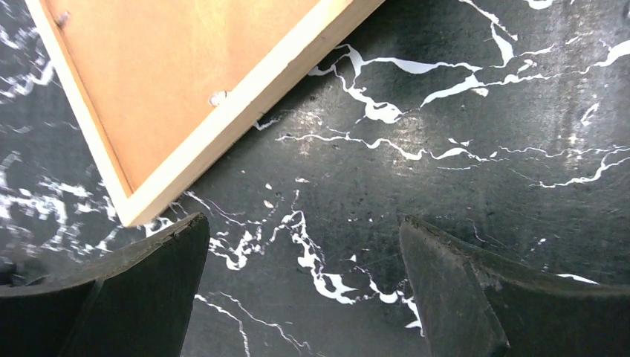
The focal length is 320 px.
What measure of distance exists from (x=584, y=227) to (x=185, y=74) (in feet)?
0.828

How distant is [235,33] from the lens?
0.701ft

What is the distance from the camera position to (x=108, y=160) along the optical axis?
10.11 inches

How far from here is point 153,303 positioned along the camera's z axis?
9.6 centimetres

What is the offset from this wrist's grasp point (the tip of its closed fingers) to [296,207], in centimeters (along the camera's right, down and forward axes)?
(-0.5, -0.1, 5.3)

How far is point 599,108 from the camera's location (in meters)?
0.139

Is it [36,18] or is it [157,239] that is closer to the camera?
[157,239]

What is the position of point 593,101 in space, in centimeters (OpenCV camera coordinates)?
(12.5, -3.5, 13.9)

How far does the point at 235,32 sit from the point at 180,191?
0.118 meters

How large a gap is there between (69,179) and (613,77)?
403 millimetres

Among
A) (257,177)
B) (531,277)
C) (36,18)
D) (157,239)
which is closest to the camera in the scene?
(531,277)

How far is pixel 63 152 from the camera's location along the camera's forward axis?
1.019ft

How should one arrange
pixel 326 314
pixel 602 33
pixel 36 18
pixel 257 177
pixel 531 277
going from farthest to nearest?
pixel 36 18 > pixel 257 177 > pixel 326 314 > pixel 602 33 > pixel 531 277

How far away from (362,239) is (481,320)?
10.5cm

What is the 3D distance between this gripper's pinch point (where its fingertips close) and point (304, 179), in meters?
0.054

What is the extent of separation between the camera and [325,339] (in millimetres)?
194

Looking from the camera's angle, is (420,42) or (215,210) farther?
(215,210)

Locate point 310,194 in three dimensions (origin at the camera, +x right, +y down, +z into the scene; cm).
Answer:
(0.1, 0.8, 19.8)

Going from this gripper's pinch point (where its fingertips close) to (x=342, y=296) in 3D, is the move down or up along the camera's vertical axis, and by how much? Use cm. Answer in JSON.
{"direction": "down", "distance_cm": 5.0}

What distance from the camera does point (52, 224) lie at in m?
0.320

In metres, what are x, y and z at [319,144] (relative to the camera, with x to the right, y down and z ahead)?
(0.006, -0.022, 0.195)

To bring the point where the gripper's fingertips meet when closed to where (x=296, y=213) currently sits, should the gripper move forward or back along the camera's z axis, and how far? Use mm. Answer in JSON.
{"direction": "forward", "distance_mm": 53}

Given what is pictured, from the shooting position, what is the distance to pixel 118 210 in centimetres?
24.6

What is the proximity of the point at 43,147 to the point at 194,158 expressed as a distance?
23.2cm

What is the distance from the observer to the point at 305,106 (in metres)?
0.199

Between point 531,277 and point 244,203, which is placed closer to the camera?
point 531,277

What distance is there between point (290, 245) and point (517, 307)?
0.488 ft
